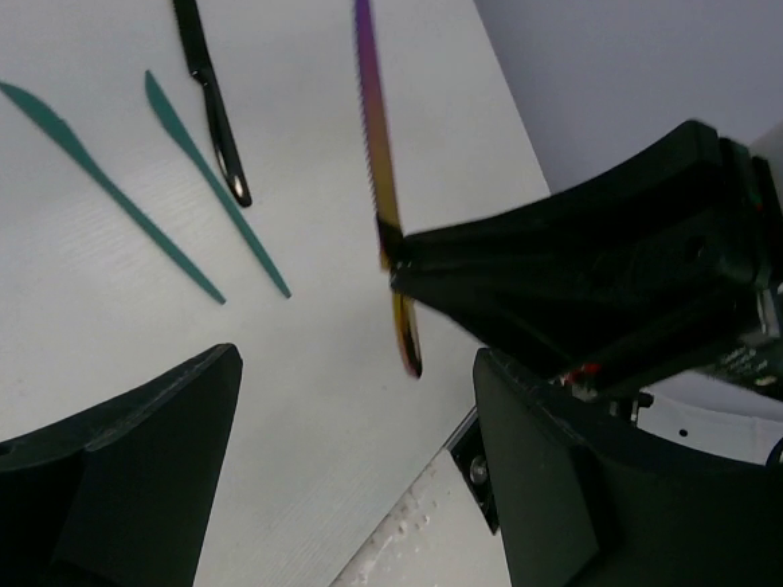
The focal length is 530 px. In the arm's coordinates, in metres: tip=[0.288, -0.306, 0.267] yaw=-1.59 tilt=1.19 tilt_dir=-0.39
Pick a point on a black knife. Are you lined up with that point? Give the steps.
Black knife: at (207, 79)
Where the gripper would land if it went straight down: (112, 368)
Gap right in the image ≈ 0.044 m
Gap up in the image ≈ 0.210 m
Image right, in the arm's axes = (cos(yaw), sin(yaw)) = (cos(-1.59), sin(-1.59)) = (-0.019, -1.000)
Image up, in the arm's axes = (-sin(yaw), cos(yaw)) = (1.000, -0.019)
Move = gap right × image right + gap up × image up = 0.044 × (-0.019, -1.000) + 0.210 × (1.000, -0.019) = (0.209, -0.048) m
New position = tip + move = (0.288, -0.306) + (0.209, -0.048) = (0.497, -0.354) m
Distance to move = √(0.209² + (-0.048)²) = 0.214 m
Lined up (within 0.02 m)? 0.214 ≥ 0.02, so no
